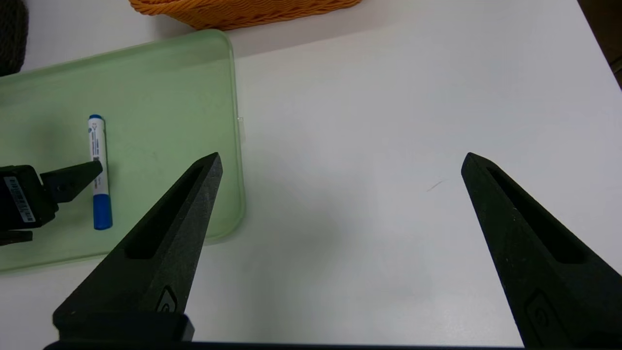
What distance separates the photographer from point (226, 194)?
0.348 metres

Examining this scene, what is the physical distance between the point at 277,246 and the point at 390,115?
188mm

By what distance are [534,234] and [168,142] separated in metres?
0.379

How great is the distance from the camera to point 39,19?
476 millimetres

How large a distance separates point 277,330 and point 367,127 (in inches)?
8.99

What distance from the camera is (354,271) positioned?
1.008 feet

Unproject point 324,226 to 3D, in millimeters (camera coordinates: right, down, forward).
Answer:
(11, 51, 324)

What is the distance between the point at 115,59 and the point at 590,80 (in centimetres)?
57.4

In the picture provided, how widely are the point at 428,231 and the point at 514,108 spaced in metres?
0.164

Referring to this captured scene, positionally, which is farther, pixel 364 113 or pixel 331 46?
pixel 331 46

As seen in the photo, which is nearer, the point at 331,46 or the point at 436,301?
the point at 436,301

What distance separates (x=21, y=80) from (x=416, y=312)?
0.585 metres

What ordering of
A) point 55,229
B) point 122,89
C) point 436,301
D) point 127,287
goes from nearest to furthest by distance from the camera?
point 127,287 → point 436,301 → point 55,229 → point 122,89

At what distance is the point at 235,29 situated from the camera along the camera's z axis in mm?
414

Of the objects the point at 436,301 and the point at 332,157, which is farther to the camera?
the point at 332,157

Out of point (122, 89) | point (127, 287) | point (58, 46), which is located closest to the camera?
point (127, 287)

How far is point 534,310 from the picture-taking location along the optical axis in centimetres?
7.5

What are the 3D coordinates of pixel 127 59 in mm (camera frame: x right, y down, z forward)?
(-252, -160, 423)

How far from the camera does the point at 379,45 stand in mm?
378

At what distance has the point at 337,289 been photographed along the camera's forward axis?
1.000ft

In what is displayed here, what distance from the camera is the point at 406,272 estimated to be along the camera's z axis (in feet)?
0.987

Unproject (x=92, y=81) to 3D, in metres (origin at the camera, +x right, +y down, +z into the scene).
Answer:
(-0.298, -0.129, 0.420)

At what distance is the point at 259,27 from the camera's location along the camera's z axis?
1.343ft
